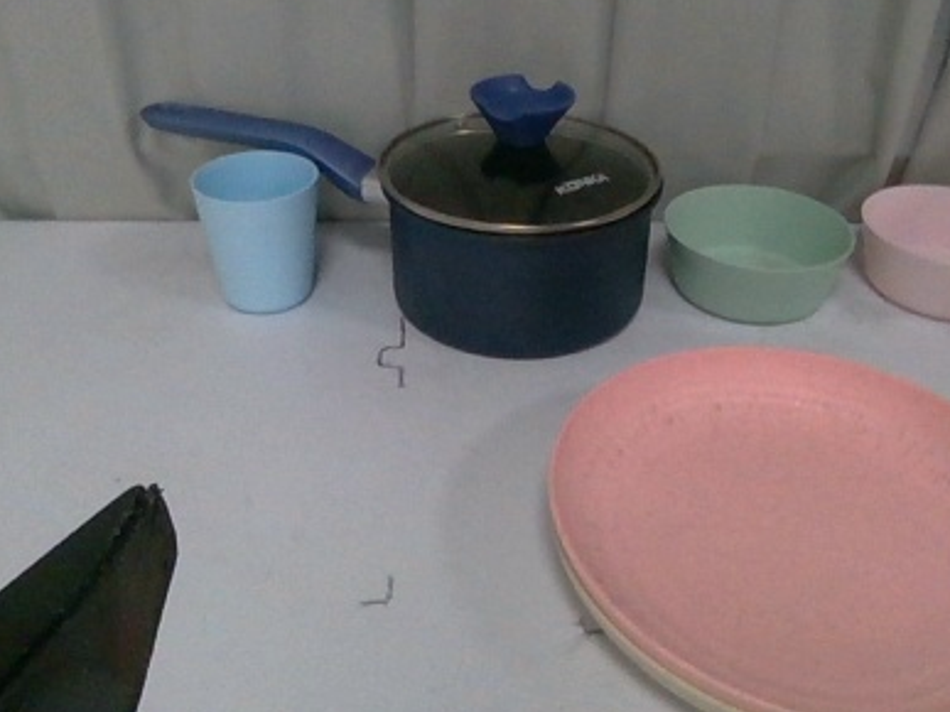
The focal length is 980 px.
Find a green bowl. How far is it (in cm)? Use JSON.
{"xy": [747, 227], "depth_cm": 67.6}
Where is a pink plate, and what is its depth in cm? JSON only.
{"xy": [764, 506], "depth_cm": 45.7}
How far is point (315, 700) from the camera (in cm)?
37.7
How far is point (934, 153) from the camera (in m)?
0.683
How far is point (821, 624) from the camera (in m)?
0.399
